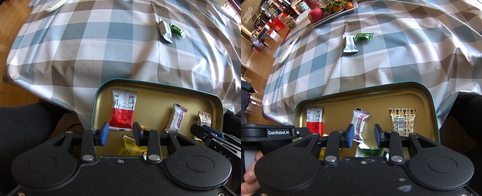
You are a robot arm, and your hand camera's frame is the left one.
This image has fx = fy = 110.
The distance from the camera to the yellow packet at (131,147) is 18.2 cm.
The camera is separated from the spot at (80,46) by 23.5 cm.
Of the red-and-white packet at (123,111) and the spot at (158,154), the shallower in depth is the spot at (158,154).
The straight-line distance between the red-and-white packet at (123,111) and the yellow packet at (131,147) is 6.6 cm.
